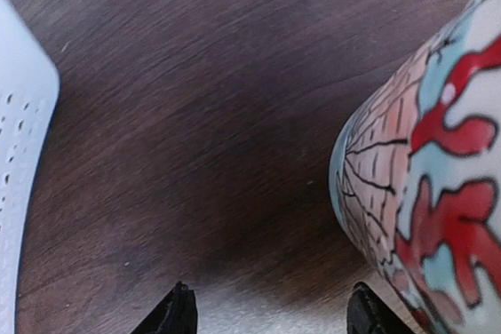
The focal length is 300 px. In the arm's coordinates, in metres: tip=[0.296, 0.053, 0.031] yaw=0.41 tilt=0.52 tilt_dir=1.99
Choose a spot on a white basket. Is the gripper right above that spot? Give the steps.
White basket: pixel (17, 75)
Spot straight below the gripper: (270, 276)
Error right in the picture ~ -0.088 m
Error up in the picture ~ 0.076 m
Picture right, in the arm's axes = (cos(yaw), sin(yaw)) = (cos(0.41), sin(0.41)) = (0.917, 0.399)
Picture up, in the arm's axes = (-sin(yaw), cos(yaw)) = (-0.399, 0.917)
Move = error right * picture right + error up * picture up = -0.088 * (0.917, 0.399) + 0.076 * (-0.399, 0.917) = (-0.111, 0.035) m
Target = tip + move = (0.296, 0.053) + (-0.111, 0.035) = (0.185, 0.088) m
Length of the move = sqrt((-0.111)**2 + 0.035**2) = 0.116 m
Lined up (within 0.02 m)? 0.116 >= 0.02, so no
